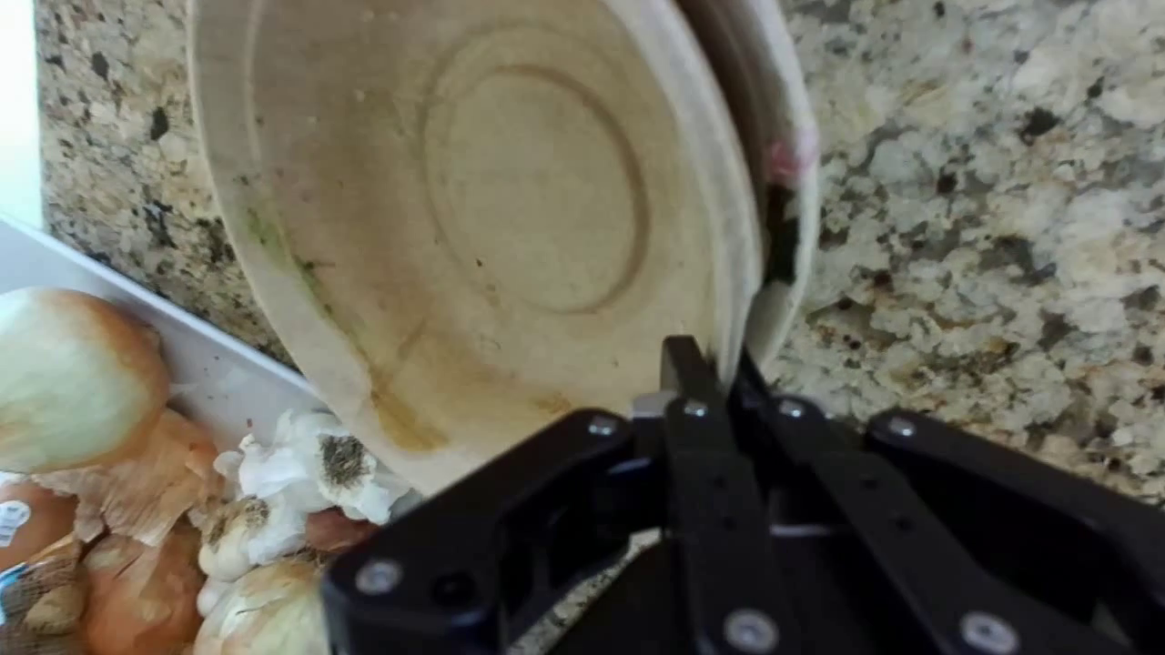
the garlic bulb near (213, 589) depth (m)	0.382
